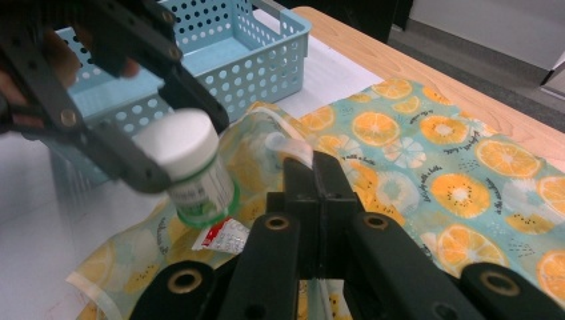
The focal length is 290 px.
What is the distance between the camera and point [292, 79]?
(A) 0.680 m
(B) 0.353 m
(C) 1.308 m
B
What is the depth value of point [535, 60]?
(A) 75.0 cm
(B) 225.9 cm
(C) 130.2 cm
C
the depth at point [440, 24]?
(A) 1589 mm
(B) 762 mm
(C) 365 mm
A
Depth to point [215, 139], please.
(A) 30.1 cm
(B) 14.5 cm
B
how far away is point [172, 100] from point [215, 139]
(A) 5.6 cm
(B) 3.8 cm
B
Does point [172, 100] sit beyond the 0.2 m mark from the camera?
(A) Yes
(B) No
B
